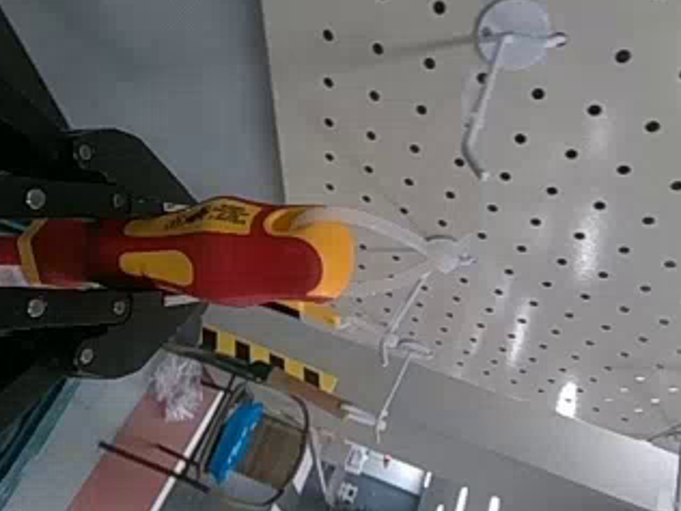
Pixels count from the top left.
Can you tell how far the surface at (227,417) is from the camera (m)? 2.133 meters
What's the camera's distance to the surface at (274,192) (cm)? 43.7 centimeters
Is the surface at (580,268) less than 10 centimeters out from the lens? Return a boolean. false
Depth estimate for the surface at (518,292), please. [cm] 35.4 centimeters
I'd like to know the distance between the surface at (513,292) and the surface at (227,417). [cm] 201.0 centimeters
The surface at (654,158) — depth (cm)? 22.7 centimeters
